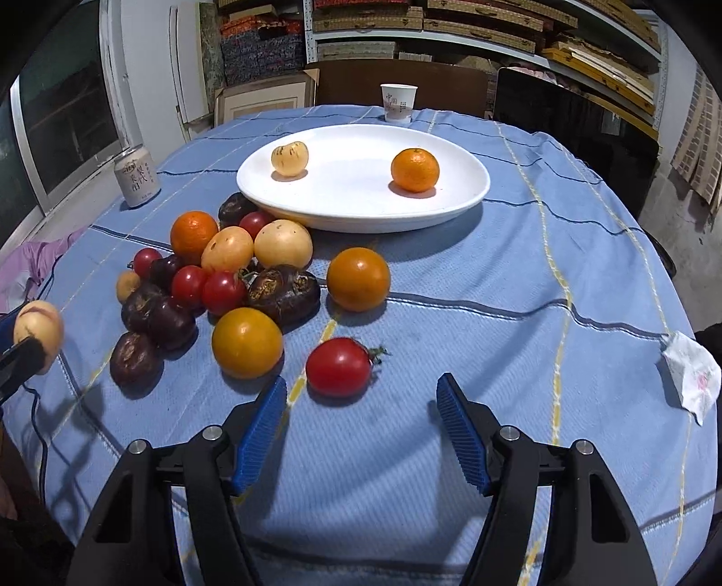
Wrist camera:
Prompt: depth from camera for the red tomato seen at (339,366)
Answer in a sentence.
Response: The red tomato seen at (339,366) has a depth from the camera of 12.3 cm.

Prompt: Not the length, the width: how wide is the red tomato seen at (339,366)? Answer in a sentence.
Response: The red tomato seen at (339,366) is approximately 3.1 cm in width.

